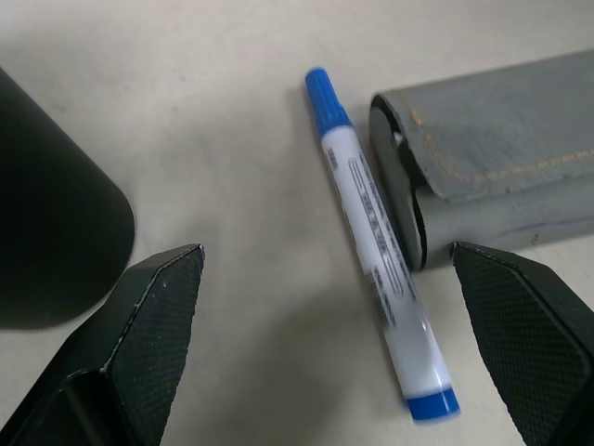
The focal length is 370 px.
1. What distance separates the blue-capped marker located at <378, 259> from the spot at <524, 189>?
0.045 meters
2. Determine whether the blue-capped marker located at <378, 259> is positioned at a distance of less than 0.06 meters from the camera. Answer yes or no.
no
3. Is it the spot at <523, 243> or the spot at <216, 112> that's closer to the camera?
the spot at <523, 243>
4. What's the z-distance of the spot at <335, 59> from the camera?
0.159 meters
